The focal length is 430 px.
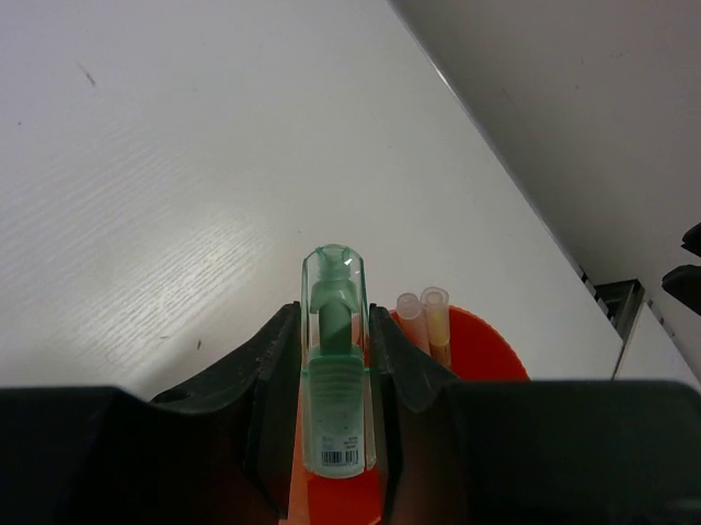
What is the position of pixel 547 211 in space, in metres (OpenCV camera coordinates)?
(0.232, -0.062, 0.516)

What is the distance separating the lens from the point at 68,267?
216 mm

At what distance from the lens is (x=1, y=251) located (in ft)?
0.666

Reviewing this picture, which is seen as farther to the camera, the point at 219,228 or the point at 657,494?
the point at 219,228

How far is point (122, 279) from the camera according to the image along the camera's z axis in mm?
228

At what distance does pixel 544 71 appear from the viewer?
42.4 cm

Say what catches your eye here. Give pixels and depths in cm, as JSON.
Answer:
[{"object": "round orange-red tub", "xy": [482, 348], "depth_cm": 23.9}]

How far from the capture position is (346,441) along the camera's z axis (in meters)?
0.146

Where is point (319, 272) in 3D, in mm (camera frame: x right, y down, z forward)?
(-12, 3, 142)

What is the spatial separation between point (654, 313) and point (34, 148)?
619mm

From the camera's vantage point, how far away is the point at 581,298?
45.3 centimetres

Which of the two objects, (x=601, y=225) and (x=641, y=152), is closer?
(x=641, y=152)

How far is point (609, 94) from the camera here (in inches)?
15.95

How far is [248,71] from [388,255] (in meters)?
0.165

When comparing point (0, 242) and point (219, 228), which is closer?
point (0, 242)

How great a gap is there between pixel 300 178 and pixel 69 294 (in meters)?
0.157

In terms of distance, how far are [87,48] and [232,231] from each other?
0.132 m

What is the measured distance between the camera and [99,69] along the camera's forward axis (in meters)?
0.245
